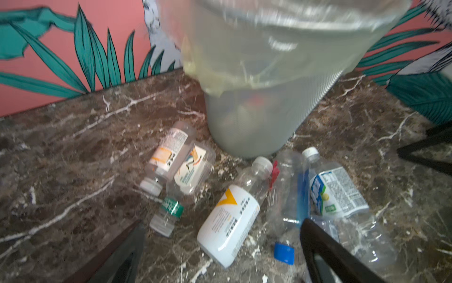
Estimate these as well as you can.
Q1. Estimate the distance between the camera and the white-labelled bottle at <228, 223>.
1: 0.074 metres
2: 0.134 metres
3: 0.244 metres
A1. 3

Q2. What planar nudge makes the fingers point straight at the blue cap?
1: 0.101 metres to the right, then 0.172 metres up
2: 0.101 metres to the left, then 0.172 metres down
3: 0.101 metres to the right, then 0.172 metres down
4: 0.101 metres to the left, then 0.172 metres up
A2. 3

Q3. Is the white-labelled bottle at <228, 223> within 0.05 metres of the gripper's line of approach?
1: No
2: Yes
A3. 1

Q4. Give the along-axis distance from the fingertip plane to the blue cap.
1: 0.152 metres
2: 0.083 metres
A4. 2

